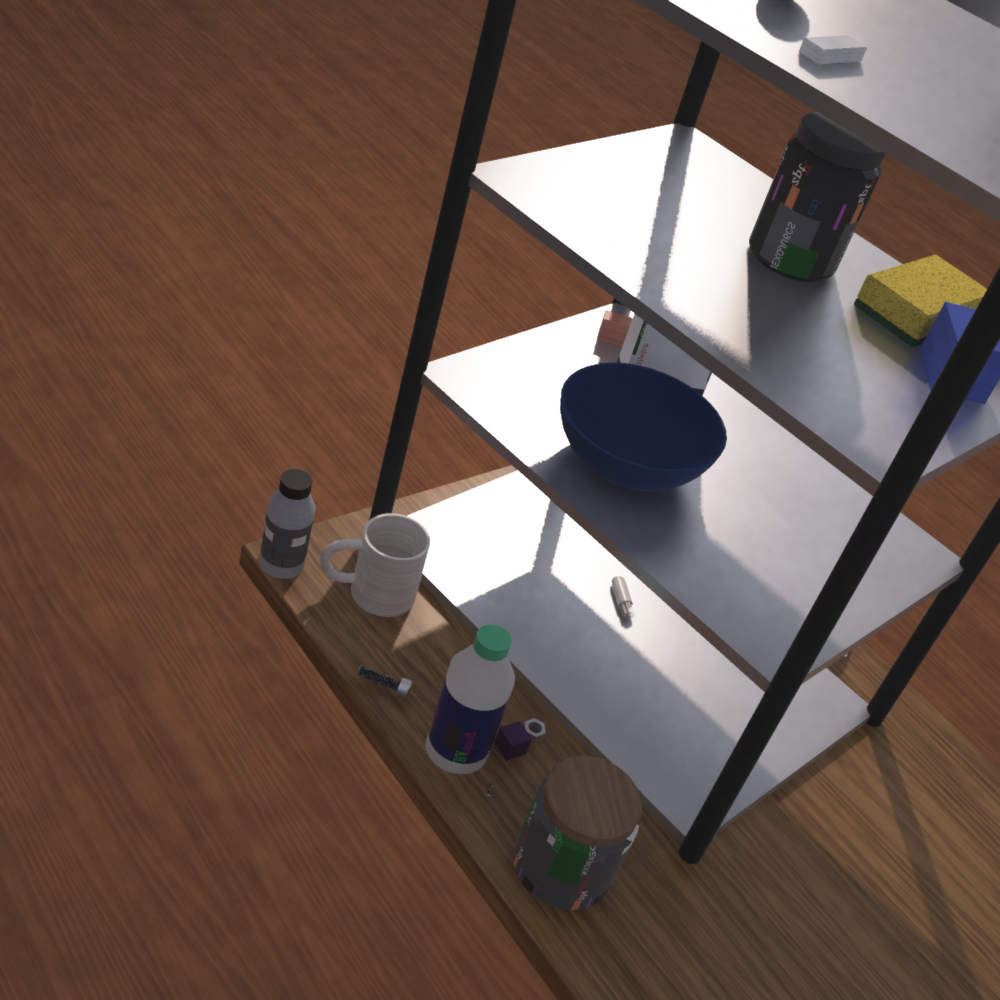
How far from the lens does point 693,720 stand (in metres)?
1.282

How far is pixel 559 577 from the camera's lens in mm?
1390

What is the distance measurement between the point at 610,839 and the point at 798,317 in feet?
1.441

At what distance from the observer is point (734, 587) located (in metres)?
1.117

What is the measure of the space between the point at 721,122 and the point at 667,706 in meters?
3.480

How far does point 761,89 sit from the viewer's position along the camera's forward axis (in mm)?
4708

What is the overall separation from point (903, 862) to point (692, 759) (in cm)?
21.4

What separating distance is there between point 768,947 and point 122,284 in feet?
7.399

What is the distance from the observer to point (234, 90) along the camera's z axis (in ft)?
12.295

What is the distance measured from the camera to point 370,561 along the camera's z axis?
1269 millimetres

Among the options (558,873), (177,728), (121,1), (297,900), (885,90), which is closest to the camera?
(885,90)

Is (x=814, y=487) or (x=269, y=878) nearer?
(x=814, y=487)

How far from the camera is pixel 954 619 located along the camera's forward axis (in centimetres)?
272.2

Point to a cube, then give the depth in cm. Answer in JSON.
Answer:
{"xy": [512, 740], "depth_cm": 119.8}

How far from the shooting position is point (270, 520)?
4.179 ft

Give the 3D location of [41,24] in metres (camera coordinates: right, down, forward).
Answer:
(-1.305, -1.354, 3.775)

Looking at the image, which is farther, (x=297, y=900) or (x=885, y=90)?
(x=297, y=900)

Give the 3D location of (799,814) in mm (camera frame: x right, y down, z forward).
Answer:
(280, 294, 1240)
